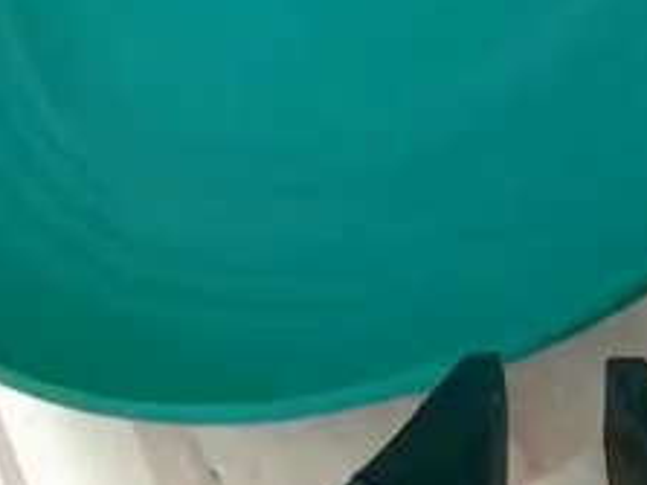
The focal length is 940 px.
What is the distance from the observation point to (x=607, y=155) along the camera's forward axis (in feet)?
0.476

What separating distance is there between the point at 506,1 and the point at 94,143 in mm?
88

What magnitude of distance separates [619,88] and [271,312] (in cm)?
7.0

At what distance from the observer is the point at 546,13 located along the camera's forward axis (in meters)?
0.161

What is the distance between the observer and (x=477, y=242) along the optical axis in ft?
0.494

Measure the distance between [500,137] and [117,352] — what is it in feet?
0.248

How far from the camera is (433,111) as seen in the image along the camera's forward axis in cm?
16.8

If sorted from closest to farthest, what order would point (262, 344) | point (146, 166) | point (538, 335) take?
point (538, 335)
point (262, 344)
point (146, 166)

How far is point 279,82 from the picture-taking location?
0.607 ft

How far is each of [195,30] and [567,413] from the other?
0.351ft

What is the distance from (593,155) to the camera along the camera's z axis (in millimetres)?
147

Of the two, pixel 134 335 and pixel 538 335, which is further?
pixel 134 335

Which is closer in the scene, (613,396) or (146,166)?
(613,396)

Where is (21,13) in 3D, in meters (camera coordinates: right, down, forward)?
(-0.064, -0.050, 0.215)

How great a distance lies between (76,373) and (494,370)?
0.090 meters

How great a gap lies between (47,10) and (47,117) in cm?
2.6

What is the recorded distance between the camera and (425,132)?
0.167 meters

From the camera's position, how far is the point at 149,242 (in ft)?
0.603

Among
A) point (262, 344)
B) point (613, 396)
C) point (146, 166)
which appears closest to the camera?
point (613, 396)

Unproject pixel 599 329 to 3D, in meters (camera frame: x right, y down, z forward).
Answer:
(0.047, 0.015, 0.154)

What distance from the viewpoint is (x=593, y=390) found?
15.2 cm

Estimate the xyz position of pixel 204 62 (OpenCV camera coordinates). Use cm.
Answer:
(-2.3, -3.6, 19.4)
